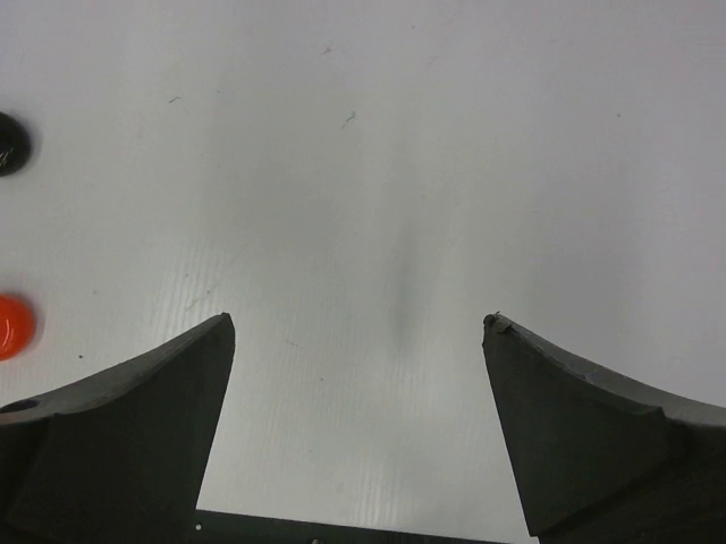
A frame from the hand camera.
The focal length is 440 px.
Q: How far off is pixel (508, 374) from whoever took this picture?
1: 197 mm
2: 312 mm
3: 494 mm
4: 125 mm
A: 4
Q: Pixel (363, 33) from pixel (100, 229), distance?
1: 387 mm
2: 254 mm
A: 2
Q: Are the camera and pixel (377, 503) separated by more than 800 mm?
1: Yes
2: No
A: 2
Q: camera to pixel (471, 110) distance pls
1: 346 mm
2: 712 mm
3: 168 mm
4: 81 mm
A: 1
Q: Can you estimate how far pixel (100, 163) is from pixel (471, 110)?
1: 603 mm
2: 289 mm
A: 2
